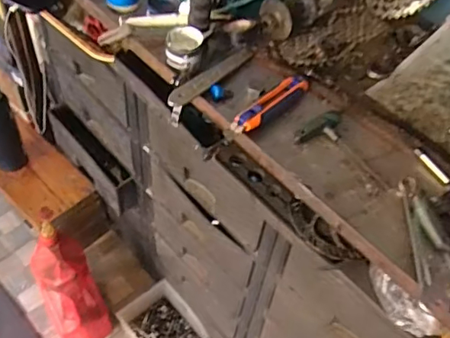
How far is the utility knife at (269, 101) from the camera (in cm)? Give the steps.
Opposite edges: (234, 132), (305, 79)
Real size parallel to the image plane ≈ 12.3 cm
Size in the image = √((305 - 234)² + (132 - 79)²) = 89 px
Focal length ≈ 530 px
Distance = focal length · real size / size in the image = 530 · 12.3 / 89 = 73.2 cm
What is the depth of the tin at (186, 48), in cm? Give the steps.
Opposite edges: (184, 26), (184, 70)
Real size parallel to the image plane ≈ 6.4 cm
Size in the image = 70 - 26 = 44 px
Distance = focal length · real size / size in the image = 530 · 6.4 / 44 = 77.1 cm
